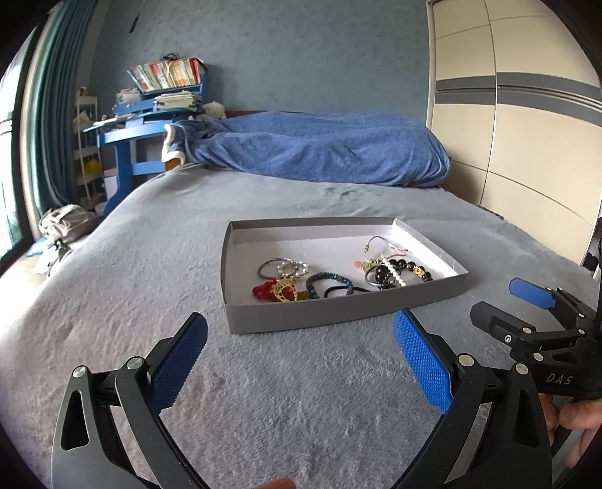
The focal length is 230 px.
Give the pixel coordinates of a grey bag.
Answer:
[64, 222]

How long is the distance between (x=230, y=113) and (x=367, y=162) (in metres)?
1.128

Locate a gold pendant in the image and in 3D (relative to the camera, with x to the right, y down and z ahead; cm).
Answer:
(277, 290), at (-2.4, 4.3, 23.0)

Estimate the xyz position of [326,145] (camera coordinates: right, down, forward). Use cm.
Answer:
(11.3, -46.4, 96.5)

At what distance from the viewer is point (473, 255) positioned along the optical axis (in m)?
0.372

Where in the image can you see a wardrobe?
(527, 132)

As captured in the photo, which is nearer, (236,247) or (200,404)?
(200,404)

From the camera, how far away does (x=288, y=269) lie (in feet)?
0.931

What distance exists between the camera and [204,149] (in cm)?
88.0

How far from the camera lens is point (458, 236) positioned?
0.459 metres

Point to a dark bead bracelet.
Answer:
[402, 265]

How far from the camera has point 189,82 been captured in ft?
3.830

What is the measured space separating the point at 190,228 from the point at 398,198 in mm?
656

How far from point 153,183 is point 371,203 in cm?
63.5

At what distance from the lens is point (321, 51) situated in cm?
132.4

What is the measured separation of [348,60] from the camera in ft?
4.519

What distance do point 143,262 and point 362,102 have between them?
1.907m

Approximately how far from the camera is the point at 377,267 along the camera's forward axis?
0.290 m

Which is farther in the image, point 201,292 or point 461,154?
point 461,154

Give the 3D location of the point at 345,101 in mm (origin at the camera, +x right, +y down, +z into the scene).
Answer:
(356, -1168, 1552)

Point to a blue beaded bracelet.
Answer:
[324,282]

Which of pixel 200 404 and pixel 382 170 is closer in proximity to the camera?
pixel 200 404

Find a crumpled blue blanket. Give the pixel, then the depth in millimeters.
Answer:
(320, 151), 950 millimeters
